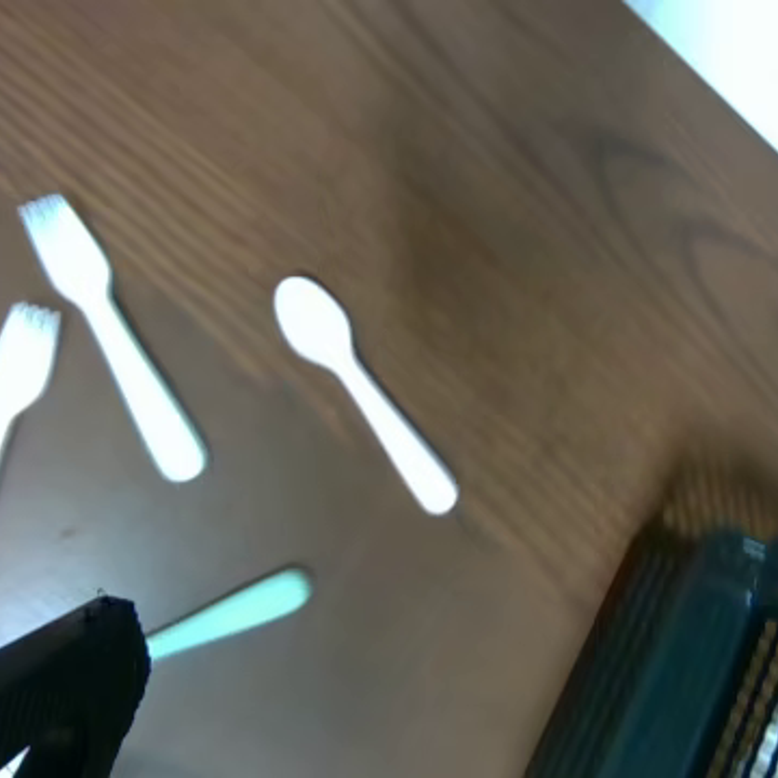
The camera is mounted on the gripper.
Which side of the image centre is crowded by the white handle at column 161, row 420, left or right? left
Would rotating the camera to the left push the white handle further from the centre of view? no
